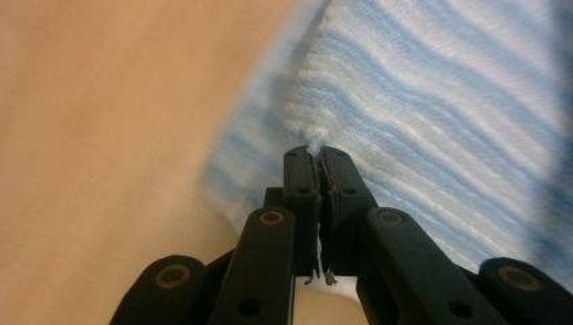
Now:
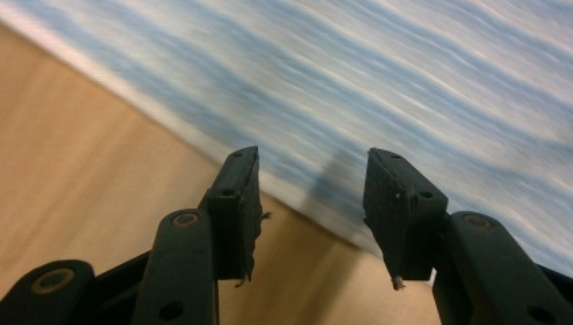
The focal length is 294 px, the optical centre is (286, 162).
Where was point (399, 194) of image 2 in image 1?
on the gripper
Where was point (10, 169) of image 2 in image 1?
[49, 51]
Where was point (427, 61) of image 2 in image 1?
out of view
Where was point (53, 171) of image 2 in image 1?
[83, 49]
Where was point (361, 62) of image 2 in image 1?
out of view
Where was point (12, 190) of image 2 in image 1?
[53, 67]
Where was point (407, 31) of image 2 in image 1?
out of view
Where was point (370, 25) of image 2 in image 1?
out of view
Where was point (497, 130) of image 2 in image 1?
out of view
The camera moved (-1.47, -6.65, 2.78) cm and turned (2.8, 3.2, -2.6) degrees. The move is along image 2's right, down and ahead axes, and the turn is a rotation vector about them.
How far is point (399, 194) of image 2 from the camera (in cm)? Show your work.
Match in image 1: it moves with the camera, so can't triangulate
Depth by eye ≈ 7.7 cm
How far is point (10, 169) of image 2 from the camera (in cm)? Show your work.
Match in image 1: (49, 51)
Lens distortion: small
Corrected for the turn = (49, 51) rotated by (-2.8, -3.2, 2.6) degrees = (31, 51)
Disparity in y = 51 - 169 = -118 px
Pixels from centre = 51 - 162 = -111 px
Depth = (focal length × move down - pixels from centre × move ahead) / disparity = (294 × (-6.65) - (-111) × 2.78) / (-118) = (-1955.1 - (-308.58)) / (-118) = -1646.52 / (-118) = 14.0 cm
